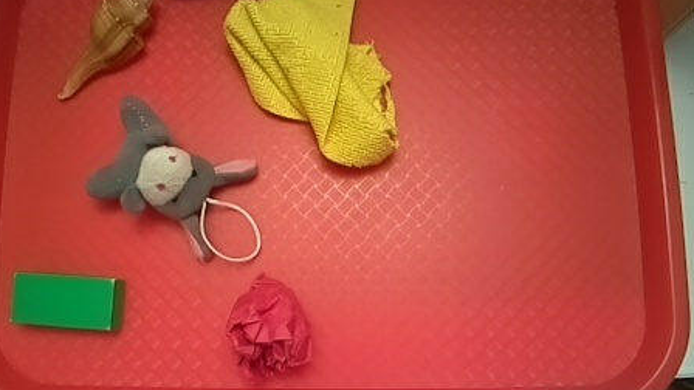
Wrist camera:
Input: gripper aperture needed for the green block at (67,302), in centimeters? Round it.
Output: 3 centimeters
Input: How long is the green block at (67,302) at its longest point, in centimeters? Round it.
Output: 7 centimeters
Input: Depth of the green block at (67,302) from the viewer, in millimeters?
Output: 300 millimeters
